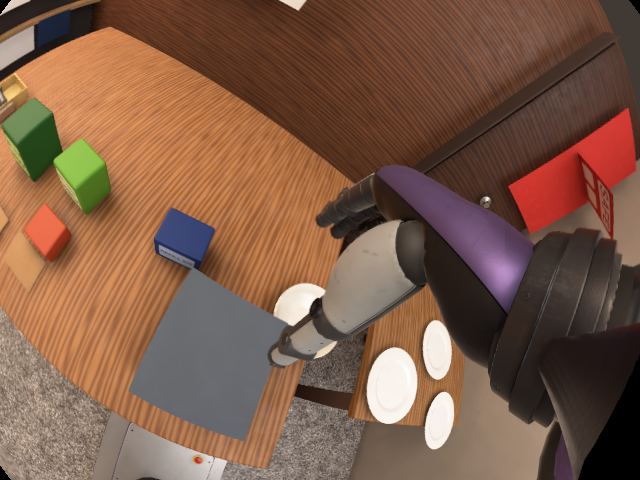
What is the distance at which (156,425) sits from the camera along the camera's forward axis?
30.7 centimetres

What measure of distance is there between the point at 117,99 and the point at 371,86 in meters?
1.09

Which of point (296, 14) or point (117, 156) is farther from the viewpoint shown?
point (296, 14)

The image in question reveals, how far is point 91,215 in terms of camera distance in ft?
1.27

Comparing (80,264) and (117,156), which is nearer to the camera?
(80,264)

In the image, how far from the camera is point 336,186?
3.175 feet

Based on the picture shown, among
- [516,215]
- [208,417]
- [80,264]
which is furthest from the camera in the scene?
[516,215]

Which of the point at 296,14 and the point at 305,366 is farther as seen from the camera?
the point at 305,366

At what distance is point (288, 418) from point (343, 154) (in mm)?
1580

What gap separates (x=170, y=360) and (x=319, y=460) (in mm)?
1421

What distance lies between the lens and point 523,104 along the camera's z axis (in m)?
0.61

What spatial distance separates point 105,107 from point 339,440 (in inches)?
82.62

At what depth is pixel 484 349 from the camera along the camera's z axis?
77 millimetres

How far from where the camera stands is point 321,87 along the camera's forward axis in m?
1.03

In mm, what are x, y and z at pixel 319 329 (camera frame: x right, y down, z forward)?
(0, 66, 165)

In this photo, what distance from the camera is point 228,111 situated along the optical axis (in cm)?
78.7

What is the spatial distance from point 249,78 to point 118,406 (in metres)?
1.48

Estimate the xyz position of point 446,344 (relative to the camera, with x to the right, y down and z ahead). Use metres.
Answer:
(0.569, 0.470, 0.884)

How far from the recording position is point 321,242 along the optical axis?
2.603 ft

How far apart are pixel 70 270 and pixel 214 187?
0.47 m

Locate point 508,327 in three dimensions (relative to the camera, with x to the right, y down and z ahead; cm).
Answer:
(6.8, 3.2, 6.2)

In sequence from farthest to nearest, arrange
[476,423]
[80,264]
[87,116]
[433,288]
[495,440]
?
[476,423] > [495,440] > [87,116] > [80,264] > [433,288]

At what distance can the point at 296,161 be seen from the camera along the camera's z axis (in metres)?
0.89
